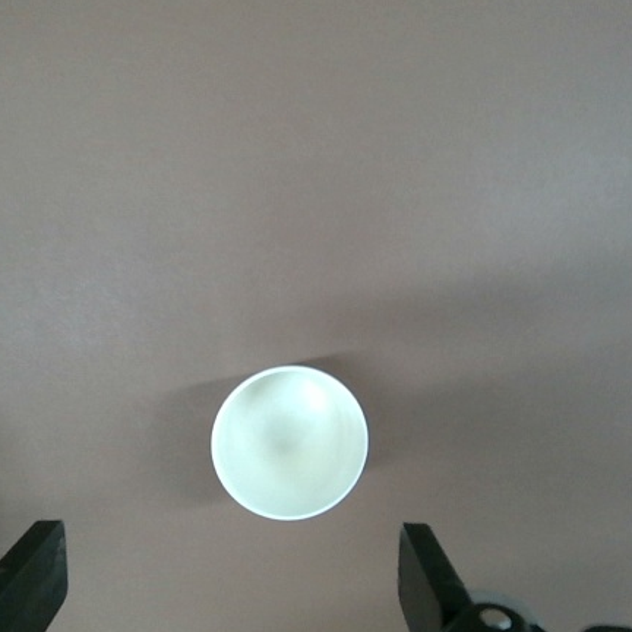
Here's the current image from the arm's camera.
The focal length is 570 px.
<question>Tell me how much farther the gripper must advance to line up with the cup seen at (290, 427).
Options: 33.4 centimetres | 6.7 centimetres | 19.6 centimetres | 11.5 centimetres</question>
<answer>19.6 centimetres</answer>
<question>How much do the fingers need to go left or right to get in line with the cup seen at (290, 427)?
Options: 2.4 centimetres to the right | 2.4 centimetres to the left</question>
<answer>2.4 centimetres to the right</answer>
